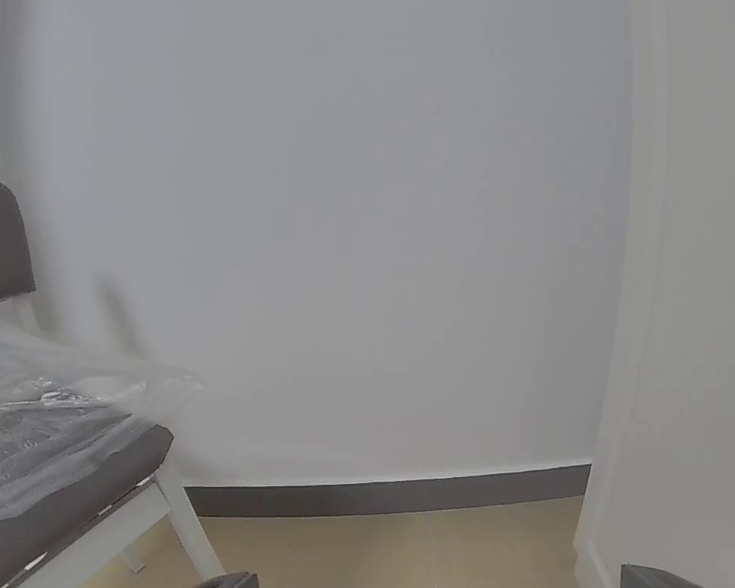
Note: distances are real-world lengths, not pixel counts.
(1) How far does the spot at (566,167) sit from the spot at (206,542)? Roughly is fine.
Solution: about 75 cm
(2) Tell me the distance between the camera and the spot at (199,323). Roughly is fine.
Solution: about 71 cm
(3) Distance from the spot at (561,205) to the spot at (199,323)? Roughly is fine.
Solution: about 66 cm
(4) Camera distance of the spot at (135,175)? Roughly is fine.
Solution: about 66 cm
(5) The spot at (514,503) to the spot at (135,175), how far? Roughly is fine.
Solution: about 99 cm
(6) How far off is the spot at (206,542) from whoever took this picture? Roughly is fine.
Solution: about 43 cm
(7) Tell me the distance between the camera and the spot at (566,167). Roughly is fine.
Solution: about 58 cm
